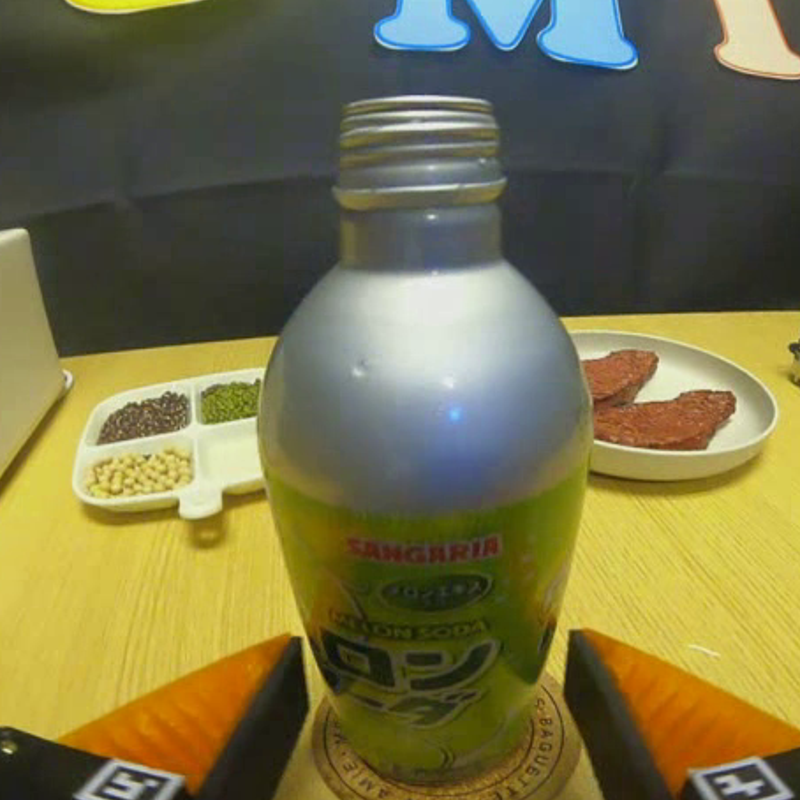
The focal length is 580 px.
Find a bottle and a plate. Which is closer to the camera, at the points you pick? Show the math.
Bottle: pixel (420, 385), depth: about 7.9 cm
Plate: pixel (686, 372), depth: about 41.8 cm
Compare the depths: 7.9 < 41.8
Answer: bottle
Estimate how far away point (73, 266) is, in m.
0.51
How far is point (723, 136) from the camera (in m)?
0.64
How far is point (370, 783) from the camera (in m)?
0.13
